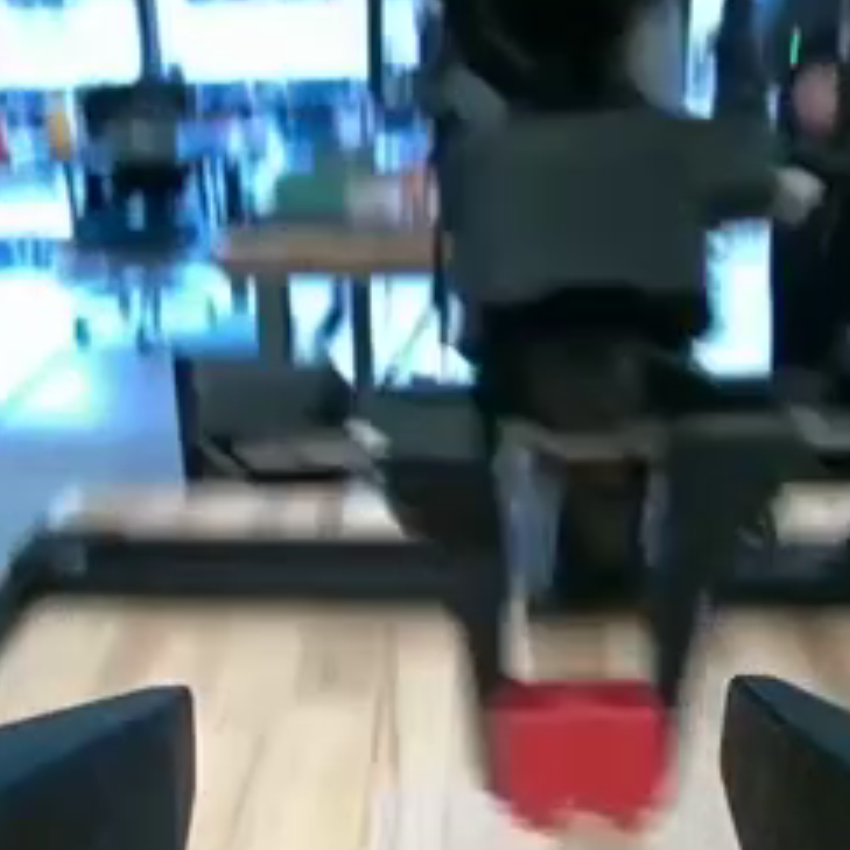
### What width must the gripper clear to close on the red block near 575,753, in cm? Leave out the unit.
3.8

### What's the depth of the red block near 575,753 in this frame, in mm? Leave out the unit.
252

